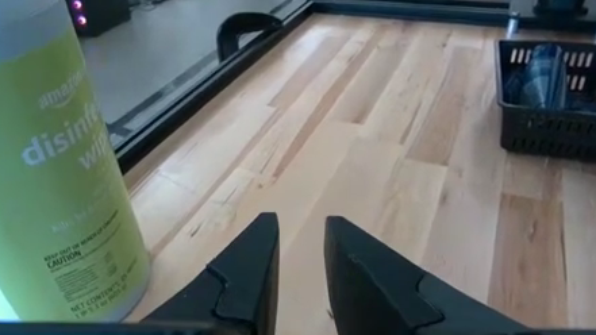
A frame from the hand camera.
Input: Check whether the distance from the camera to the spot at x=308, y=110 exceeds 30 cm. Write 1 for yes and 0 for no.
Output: 1
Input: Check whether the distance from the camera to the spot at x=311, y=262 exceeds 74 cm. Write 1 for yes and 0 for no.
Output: 0
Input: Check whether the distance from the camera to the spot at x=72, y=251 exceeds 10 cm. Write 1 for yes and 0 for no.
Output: 1
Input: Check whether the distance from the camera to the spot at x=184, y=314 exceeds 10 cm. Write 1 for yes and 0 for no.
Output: 0
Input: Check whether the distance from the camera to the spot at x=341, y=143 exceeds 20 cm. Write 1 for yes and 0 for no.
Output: 1
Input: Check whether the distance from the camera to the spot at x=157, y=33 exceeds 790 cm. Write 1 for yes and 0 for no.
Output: 0
